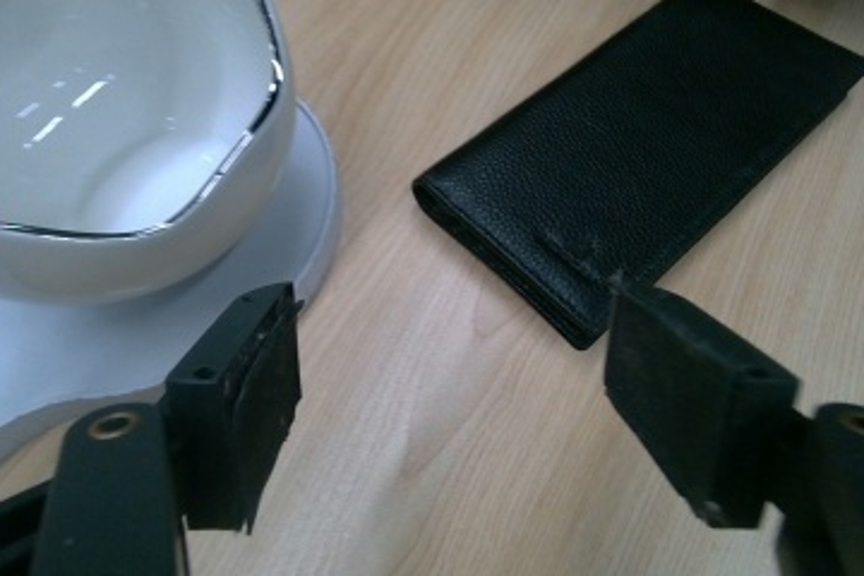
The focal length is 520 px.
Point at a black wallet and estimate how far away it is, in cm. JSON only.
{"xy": [584, 190], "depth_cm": 20.6}
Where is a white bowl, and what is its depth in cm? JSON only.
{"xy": [92, 116], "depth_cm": 21.2}
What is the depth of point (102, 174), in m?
0.218
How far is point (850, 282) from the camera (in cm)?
19.6
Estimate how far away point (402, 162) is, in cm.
23.6
